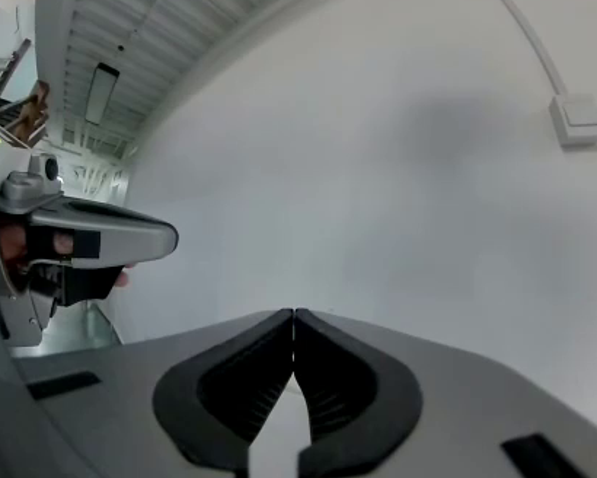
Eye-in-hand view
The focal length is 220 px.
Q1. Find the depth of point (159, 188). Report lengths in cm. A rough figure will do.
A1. 131 cm, roughly.

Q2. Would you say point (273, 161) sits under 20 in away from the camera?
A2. No.

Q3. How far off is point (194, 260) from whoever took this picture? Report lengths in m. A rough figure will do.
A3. The depth is 0.89 m.

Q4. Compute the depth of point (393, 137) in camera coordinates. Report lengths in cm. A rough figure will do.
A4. Around 43 cm.

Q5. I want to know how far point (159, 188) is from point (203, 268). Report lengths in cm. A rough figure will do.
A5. Estimated: 85 cm.

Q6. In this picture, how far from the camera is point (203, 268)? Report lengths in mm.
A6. I'd say 841 mm.

